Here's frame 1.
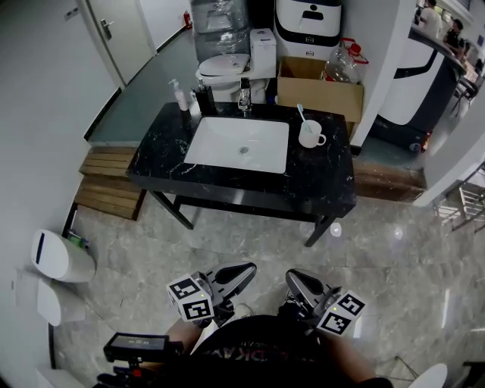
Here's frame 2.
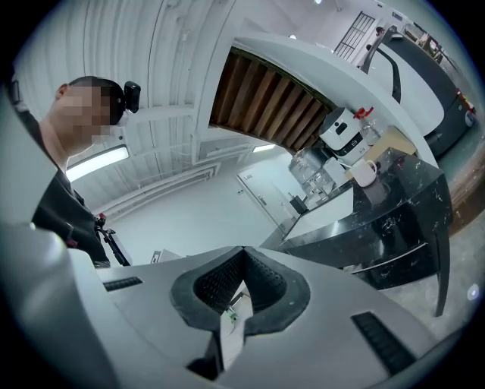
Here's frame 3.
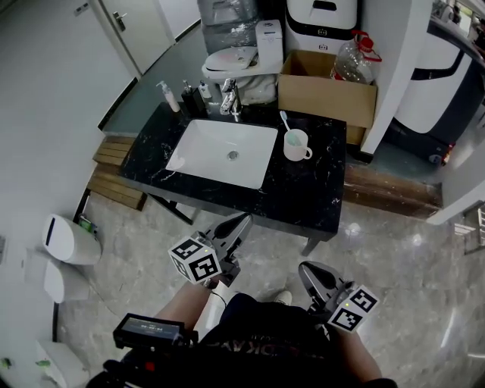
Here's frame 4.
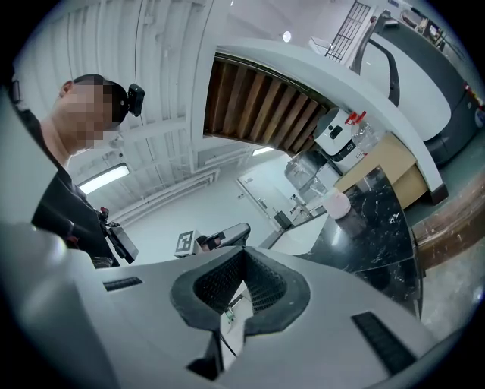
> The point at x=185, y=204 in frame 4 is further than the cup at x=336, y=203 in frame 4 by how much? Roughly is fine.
226 centimeters
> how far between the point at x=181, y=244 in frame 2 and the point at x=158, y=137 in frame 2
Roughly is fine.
198 centimeters
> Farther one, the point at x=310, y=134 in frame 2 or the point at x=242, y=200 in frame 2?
The point at x=242, y=200 in frame 2
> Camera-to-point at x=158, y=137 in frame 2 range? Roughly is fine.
151 centimeters
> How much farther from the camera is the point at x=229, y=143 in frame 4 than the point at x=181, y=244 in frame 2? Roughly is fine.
40 centimeters
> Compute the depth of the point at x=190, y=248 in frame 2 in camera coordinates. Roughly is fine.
201 centimeters
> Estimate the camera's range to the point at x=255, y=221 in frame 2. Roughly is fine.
276 centimeters
